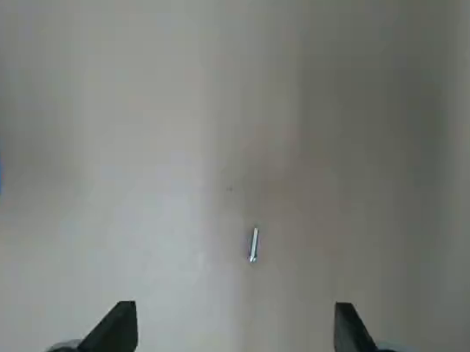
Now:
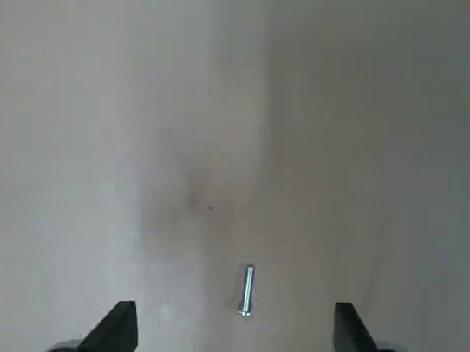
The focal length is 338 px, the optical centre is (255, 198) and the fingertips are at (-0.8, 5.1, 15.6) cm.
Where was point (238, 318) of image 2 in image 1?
[248, 264]
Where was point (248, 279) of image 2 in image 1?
[254, 236]
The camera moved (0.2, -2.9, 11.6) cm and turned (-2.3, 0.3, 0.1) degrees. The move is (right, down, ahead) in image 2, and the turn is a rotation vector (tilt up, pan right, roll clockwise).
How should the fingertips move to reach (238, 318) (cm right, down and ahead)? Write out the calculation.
In image 1: (248, 264)
Lens distortion: small
With the camera's turn undone = (248, 264) rotated by (2.3, -0.3, -0.1) degrees = (246, 250)
Disparity in y = 250 − 318 = -68 px
Pixels from centre = 250 − 198 = 52 px
Depth = (focal length × move down − pixels from centre × move ahead) / disparity = (338 × (-2.9) − 52 × 11.6) / (-68) = (-980.2 − 603.2) / (-68) = -1583.4 / (-68) = 23.3 cm
Right of the camera = (x − centre x) × depth / focal length = (238 − 255) × 23.3 / 338 = -1.2 cm
Down from the camera = (y − centre y) × depth / focal length = (318 − 198) × 23.3 / 338 = 8.3 cm
Offset = (right, down, depth) − fingertips = (-1.2, 8.3, 23.3) − (-0.8, 5.1, 15.6) = (-0.4, 3.2, 7.7) cm
Is that point where the fingertips would close? no
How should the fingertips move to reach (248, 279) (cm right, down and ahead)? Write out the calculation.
In image 1: (254, 236)
Lens distortion: small
With the camera's turn undone = (254, 236) rotated by (2.3, -0.3, -0.1) degrees = (252, 222)
Disparity in y = 222 − 279 = -57 px
Pixels from centre = 222 − 198 = 24 px
Depth = (focal length × move down − pixels from centre × move ahead) / disparity = (338 × (-2.9) − 24 × 11.6) / (-57) = (-980.2 − 278.4) / (-57) = -1258.6 / (-57) = 22.1 cm
Right of the camera = (x − centre x) × depth / focal length = (248 − 255) × 22.1 / 338 = -0.5 cm
Down from the camera = (y − centre y) × depth / focal length = (279 − 198) × 22.1 / 338 = 5.3 cm
Offset = (right, down, depth) − fingertips = (-0.5, 5.3, 22.1) − (-0.8, 5.1, 15.6) = (0.3, 0.2, 6.5) cm
Is that point where the fingertips would close? no
